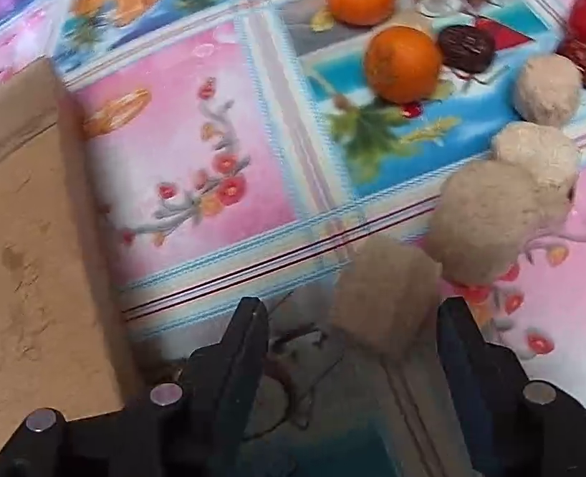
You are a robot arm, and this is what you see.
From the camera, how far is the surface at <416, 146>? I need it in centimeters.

15.9 centimeters

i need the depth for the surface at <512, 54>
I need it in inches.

6.6 inches

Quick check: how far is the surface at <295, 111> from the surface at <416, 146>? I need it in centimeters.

5.3 centimeters

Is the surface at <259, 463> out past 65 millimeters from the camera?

yes

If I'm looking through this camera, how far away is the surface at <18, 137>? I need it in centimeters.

18.4 centimeters

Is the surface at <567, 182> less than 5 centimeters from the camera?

no

